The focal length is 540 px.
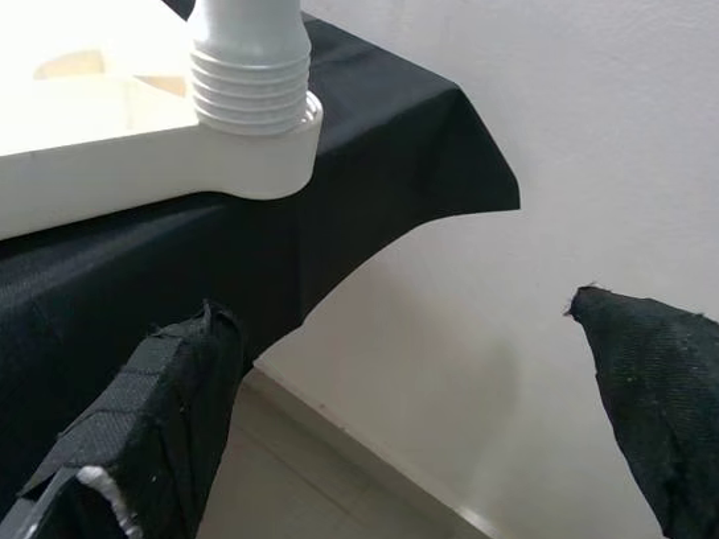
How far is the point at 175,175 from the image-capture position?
24.9 cm

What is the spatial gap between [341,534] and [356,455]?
125mm

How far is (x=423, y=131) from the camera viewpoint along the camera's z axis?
0.39m

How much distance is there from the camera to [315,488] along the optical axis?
86.5cm

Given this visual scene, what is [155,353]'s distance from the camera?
0.263 feet

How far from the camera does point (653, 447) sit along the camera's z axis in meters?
0.08

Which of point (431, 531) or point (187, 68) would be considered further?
point (431, 531)

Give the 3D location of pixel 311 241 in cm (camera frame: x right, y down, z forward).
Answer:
(-3.0, -1.7, 33.1)

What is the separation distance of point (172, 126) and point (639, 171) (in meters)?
0.38

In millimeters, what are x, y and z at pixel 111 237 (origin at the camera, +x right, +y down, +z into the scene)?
(-107, -14, 235)

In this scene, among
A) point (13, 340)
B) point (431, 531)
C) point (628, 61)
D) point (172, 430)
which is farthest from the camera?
point (431, 531)

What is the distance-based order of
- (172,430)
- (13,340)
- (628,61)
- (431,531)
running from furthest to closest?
1. (431,531)
2. (628,61)
3. (13,340)
4. (172,430)

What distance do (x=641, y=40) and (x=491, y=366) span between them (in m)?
0.40

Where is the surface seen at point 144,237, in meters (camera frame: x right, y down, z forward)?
(-0.095, -0.014, 0.240)

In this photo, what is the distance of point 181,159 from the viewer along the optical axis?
246 millimetres

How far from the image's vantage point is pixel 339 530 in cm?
83.2

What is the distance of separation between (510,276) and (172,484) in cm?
53.1

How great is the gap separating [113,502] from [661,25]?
0.45m

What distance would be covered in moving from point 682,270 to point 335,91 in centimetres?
34.3

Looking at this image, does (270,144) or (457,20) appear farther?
(457,20)

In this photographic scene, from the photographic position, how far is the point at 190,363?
0.08 m

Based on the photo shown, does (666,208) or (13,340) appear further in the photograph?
(666,208)

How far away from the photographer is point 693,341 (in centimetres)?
7.7
